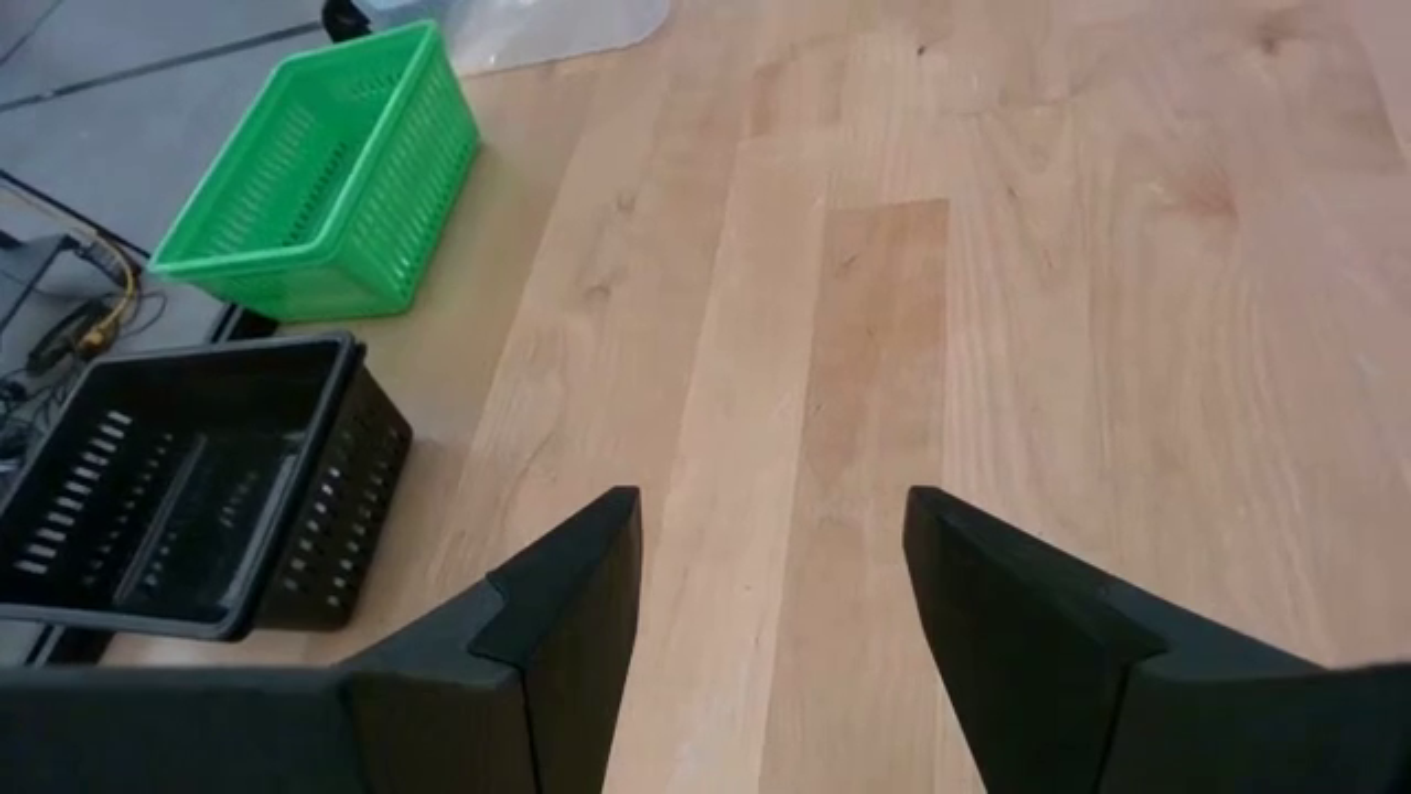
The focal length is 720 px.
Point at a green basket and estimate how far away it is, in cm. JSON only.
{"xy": [331, 221], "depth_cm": 29.7}
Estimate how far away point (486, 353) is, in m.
0.321
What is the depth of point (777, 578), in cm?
22.6
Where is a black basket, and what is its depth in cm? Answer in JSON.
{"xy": [192, 514], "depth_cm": 31.9}
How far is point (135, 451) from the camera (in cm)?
32.1
